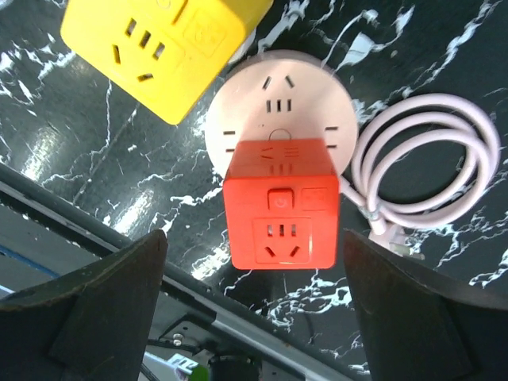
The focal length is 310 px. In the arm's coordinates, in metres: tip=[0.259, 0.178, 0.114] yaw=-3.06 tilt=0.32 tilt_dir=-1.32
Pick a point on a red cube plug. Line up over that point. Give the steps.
Red cube plug: at (282, 214)
Going straight down, the gripper lands at: (255, 217)
Offset right in the image ~ 0.014 m
Offset up in the image ~ 0.002 m
Image right, in the arm's axes = (cos(yaw), sin(yaw)) = (cos(-3.06), sin(-3.06)) = (-0.997, -0.082)
Image up, in the arm's axes = (-sin(yaw), cos(yaw)) = (0.082, -0.997)
Move = offset right * image right + offset up * image up = 0.014 * (-0.997, -0.082) + 0.002 * (0.082, -0.997) = (-0.014, -0.003) m
New position = tip + move = (0.259, 0.178) + (-0.014, -0.003) = (0.245, 0.175) m
Length of the move = sqrt((-0.014)**2 + (-0.003)**2) = 0.014 m
Lined up to begin with (within 0.02 m)? 0.014 < 0.02, so yes
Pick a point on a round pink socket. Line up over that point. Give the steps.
Round pink socket: at (275, 95)
Going straight down, the gripper lands at: (255, 217)
Offset right in the image ~ 0.009 m
Offset up in the image ~ 0.045 m
Image right, in the arm's axes = (cos(yaw), sin(yaw)) = (cos(-3.06), sin(-3.06)) = (-0.997, -0.082)
Image up, in the arm's axes = (-sin(yaw), cos(yaw)) = (0.082, -0.997)
Move = offset right * image right + offset up * image up = 0.009 * (-0.997, -0.082) + 0.045 * (0.082, -0.997) = (-0.005, -0.046) m
New position = tip + move = (0.259, 0.178) + (-0.005, -0.046) = (0.254, 0.132) m
Length of the move = sqrt((-0.005)**2 + (-0.046)**2) = 0.046 m
Lined up to begin with (within 0.02 m)? 0.046 >= 0.02, so no
